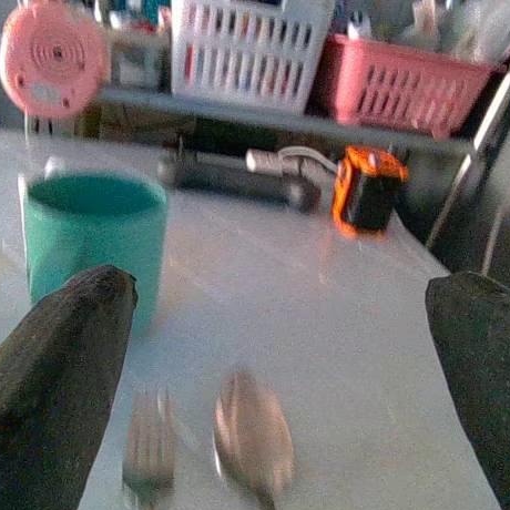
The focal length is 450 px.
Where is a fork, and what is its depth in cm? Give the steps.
Pixel: (148, 462)
Opposite edges: (123, 461), (173, 461)
Apparent span = 173 - 123 = 50 px
Actual span ≈ 2.2 cm
Distance = focal length × actual span / apparent span = 450 × 2.2 / 50 = 19.8 cm
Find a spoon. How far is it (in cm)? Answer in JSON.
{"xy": [252, 432], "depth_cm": 21.1}
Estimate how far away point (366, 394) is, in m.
0.269
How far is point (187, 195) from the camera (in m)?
0.512
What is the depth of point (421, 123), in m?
0.690
